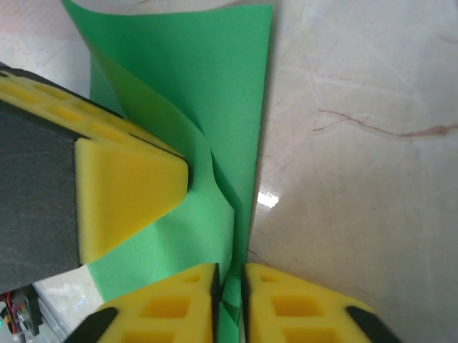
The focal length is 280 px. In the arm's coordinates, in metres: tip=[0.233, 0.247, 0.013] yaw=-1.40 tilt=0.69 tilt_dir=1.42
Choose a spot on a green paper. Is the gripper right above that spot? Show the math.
Green paper: pixel (197, 61)
Going straight down, the gripper lands at: (232, 276)
Offset right in the image ≈ -0.013 m
Offset up in the image ≈ 0.069 m
Image right, in the arm's axes = (cos(yaw), sin(yaw)) = (cos(-1.40), sin(-1.40)) = (0.170, -0.985)
Image up, in the arm's axes = (-sin(yaw), cos(yaw)) = (0.985, 0.170)
Move = offset right × image right + offset up × image up = -0.013 × (0.170, -0.985) + 0.069 × (0.985, 0.170) = (0.066, 0.025) m
New position = tip + move = (0.233, 0.247) + (0.066, 0.025) = (0.299, 0.272) m
Length of the move = √(0.066² + 0.025²) = 0.071 m
Lined up (within 0.02 m)? 0.071 ≥ 0.02, so no
